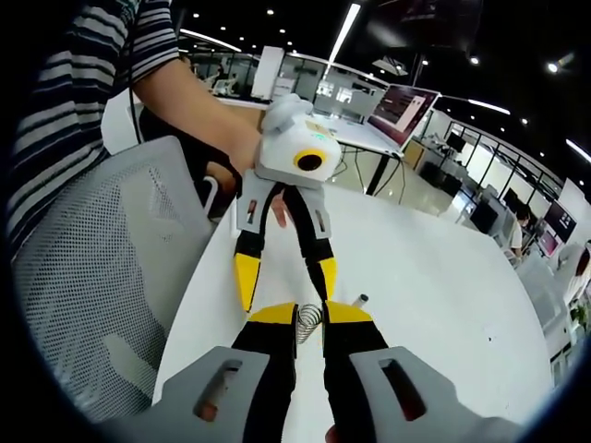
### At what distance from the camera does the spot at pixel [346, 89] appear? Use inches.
176

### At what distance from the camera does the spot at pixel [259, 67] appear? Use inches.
161

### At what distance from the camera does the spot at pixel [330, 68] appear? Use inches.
165

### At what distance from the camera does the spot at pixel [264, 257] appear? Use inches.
12

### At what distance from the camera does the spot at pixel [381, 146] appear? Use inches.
21

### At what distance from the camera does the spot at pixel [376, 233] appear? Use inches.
17

